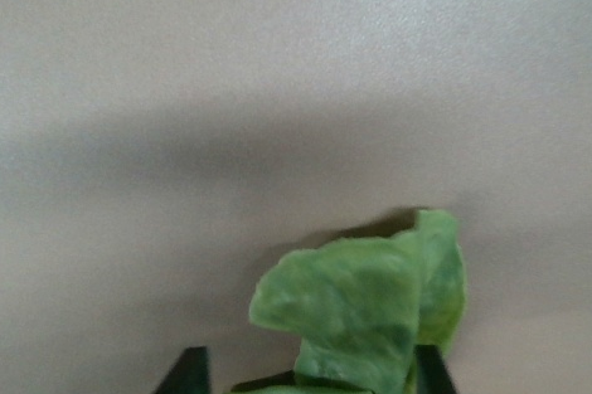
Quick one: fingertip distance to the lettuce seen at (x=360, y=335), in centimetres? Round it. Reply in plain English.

The separation between the fingertips and the lettuce seen at (x=360, y=335) measures 2cm.

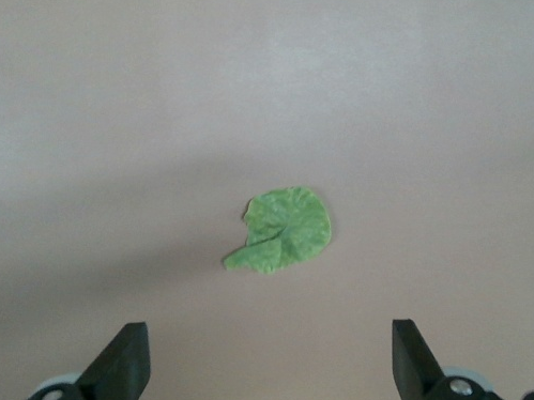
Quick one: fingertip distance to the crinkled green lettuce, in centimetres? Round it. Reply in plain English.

The separation between the fingertips and the crinkled green lettuce measures 38cm.

